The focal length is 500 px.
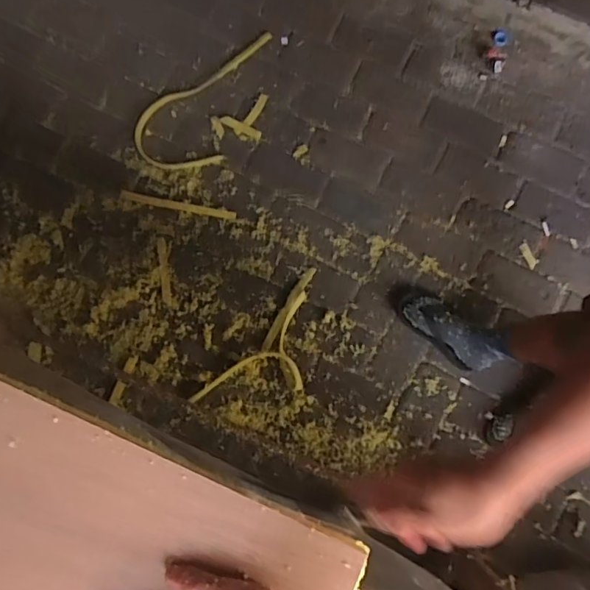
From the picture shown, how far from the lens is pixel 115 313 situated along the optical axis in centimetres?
121.0

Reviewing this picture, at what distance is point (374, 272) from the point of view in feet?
4.016

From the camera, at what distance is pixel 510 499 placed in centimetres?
37.3

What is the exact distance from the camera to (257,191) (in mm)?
1270

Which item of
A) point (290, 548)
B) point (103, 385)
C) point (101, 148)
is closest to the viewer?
point (290, 548)

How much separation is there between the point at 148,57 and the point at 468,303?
1.032 metres

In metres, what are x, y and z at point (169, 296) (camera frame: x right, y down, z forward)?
(-0.307, 0.005, 1.222)

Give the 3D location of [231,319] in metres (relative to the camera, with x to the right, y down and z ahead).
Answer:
(-0.155, 0.060, 1.213)

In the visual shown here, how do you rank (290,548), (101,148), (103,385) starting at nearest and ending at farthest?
(290,548) → (103,385) → (101,148)

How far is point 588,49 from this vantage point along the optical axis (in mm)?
1191

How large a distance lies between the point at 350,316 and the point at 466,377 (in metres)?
0.306

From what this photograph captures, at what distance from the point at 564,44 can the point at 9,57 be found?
4.489ft

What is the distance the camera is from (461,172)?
1.275 metres

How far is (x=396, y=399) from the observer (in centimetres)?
117.0

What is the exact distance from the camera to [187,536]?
42.8 centimetres

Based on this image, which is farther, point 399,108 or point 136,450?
point 399,108

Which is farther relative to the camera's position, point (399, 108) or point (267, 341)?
point (399, 108)

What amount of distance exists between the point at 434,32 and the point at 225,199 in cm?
68.6

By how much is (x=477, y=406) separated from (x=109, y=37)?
51.83 inches

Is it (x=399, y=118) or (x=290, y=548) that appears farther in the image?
(x=399, y=118)

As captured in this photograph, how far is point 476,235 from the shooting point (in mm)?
1243

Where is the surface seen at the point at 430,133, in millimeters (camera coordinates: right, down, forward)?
(341, -405, 1258)

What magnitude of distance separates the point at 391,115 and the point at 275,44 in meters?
0.358
